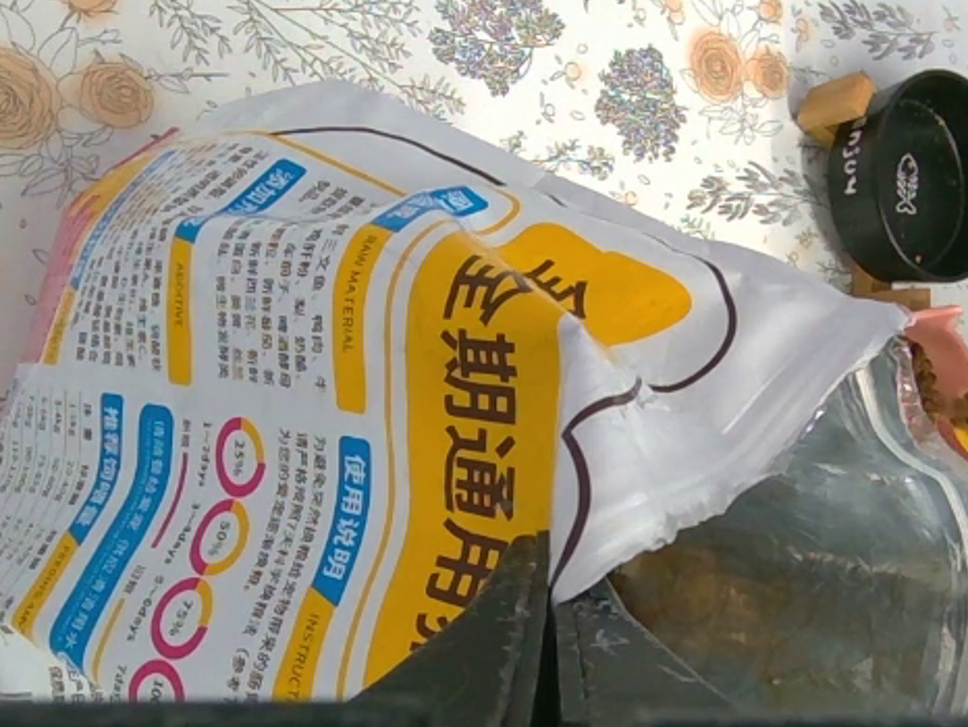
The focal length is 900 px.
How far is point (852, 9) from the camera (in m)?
0.564
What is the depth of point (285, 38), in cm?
39.3
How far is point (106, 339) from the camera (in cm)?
23.6
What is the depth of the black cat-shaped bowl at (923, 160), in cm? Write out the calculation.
Actual span ≈ 12.6 cm
Edge pixels: (934, 71), (934, 281)
Apparent span = 281 − 71 = 210 px
Distance = focal length × actual span ÷ apparent span = 900 × 12.6 ÷ 210 = 54.0 cm
